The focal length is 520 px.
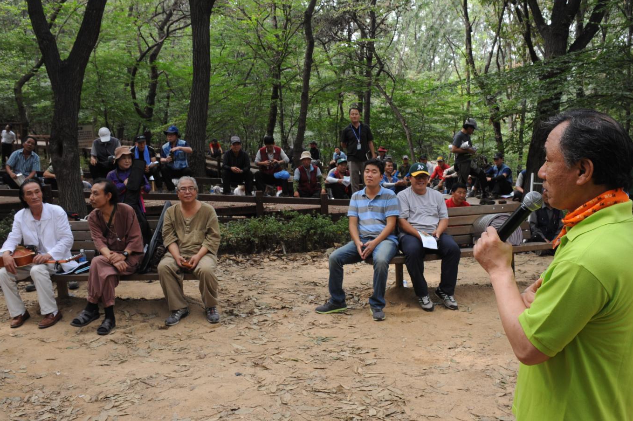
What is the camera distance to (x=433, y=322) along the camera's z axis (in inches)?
223

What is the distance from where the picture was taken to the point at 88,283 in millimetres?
5596

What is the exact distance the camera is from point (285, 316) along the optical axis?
5.89 metres

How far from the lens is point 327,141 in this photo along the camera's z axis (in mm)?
24691

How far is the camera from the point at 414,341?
16.9 feet

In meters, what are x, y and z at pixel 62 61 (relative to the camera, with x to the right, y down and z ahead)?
(-4.08, -2.39, 8.35)

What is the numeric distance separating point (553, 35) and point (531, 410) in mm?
11894

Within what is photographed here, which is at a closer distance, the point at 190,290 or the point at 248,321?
the point at 248,321

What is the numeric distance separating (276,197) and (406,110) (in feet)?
38.2

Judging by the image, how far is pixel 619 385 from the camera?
60.4 inches

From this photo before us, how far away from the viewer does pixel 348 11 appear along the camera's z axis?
18.2 meters

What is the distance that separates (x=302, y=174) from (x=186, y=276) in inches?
228

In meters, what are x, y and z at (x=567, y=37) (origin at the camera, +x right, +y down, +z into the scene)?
(5.83, -4.02, 11.89)

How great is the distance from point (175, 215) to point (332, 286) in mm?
2011

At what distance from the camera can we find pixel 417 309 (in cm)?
606

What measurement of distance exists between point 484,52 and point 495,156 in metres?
26.3

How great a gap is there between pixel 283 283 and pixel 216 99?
11.8 meters

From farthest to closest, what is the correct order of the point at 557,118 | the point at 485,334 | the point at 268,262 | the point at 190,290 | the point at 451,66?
the point at 451,66 → the point at 268,262 → the point at 190,290 → the point at 485,334 → the point at 557,118

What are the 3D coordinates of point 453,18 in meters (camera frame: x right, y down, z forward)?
(9.33, -13.07, 35.00)

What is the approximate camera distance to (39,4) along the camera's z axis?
323 inches

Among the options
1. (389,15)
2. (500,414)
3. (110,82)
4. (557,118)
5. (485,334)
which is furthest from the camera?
(389,15)

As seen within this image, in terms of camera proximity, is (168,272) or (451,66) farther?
(451,66)

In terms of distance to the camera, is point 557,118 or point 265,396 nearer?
point 557,118
